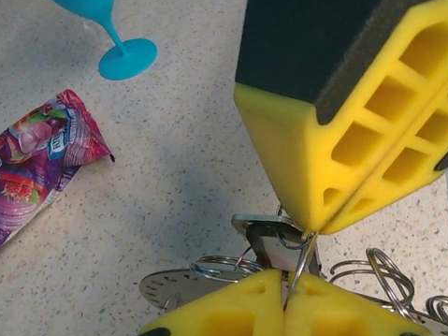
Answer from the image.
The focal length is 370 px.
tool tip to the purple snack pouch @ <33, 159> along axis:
20 centimeters
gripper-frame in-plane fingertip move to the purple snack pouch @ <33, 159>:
22 centimeters to the left, 7 centimeters down
